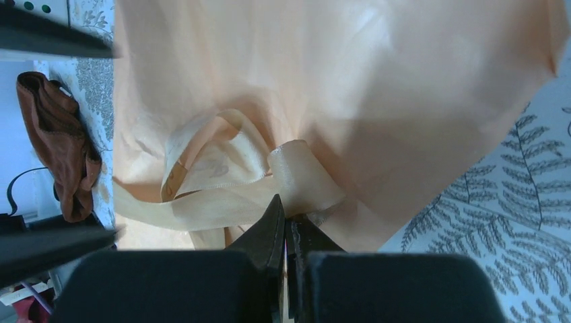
- Please compare point x=184, y=97 and point x=102, y=24 and say which is nearer to the camera.
- Point x=184, y=97.
- Who's closer to the camera, point x=353, y=81 or point x=161, y=278?
- Point x=161, y=278.
- Please tell me whether point x=444, y=17 or point x=58, y=101 is farther from the camera.
- Point x=58, y=101.
- What's the range from the camera to point x=510, y=153?
- 4.4 inches.
